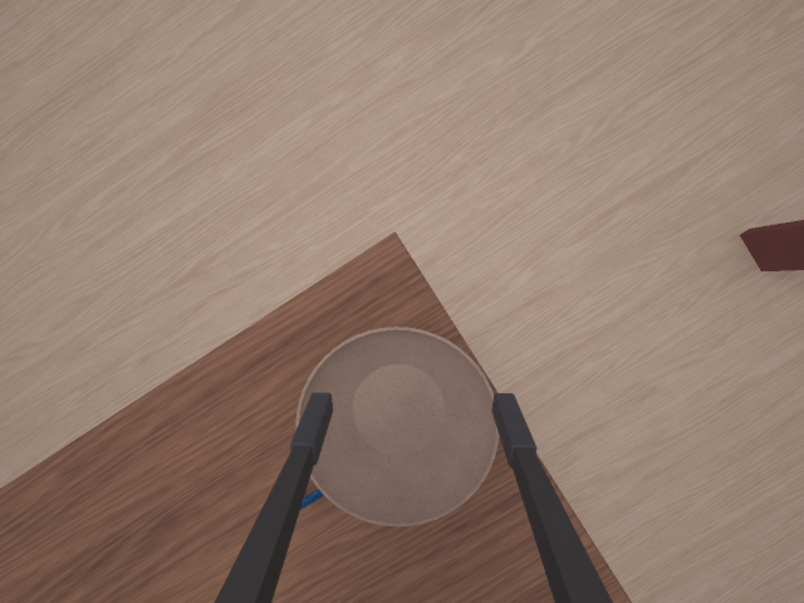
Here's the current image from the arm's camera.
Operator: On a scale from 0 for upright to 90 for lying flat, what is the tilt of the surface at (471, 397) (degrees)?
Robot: 44
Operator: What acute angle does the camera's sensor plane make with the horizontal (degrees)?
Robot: 3
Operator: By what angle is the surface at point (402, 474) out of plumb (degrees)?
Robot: 49
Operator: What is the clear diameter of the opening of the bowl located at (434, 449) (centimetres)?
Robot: 15.7
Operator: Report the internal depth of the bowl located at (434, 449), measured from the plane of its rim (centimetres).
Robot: 4.0
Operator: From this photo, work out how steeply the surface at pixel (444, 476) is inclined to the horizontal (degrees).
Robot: 46
